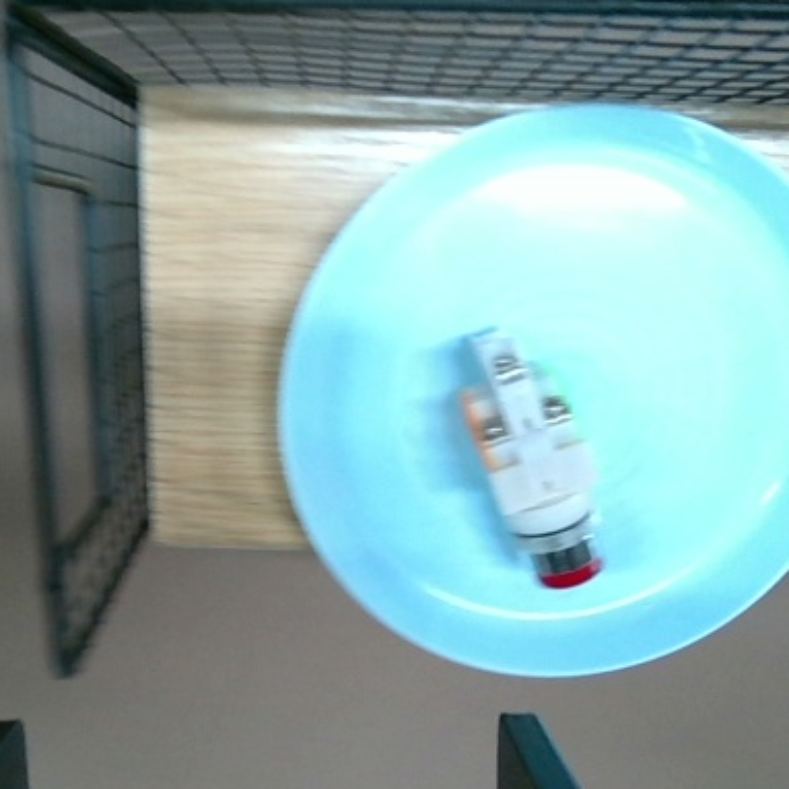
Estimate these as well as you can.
With respect to the gripper tips, the lateral displacement of the pale-blue plate seen at [682, 239] is 13 cm to the right.
Measured at the fingertips, my distance to the red button seen at [536, 456] is 12 cm.
Only counting the approach direction, the pale-blue plate seen at [682, 239] is forward of the fingertip plane by 10 cm.
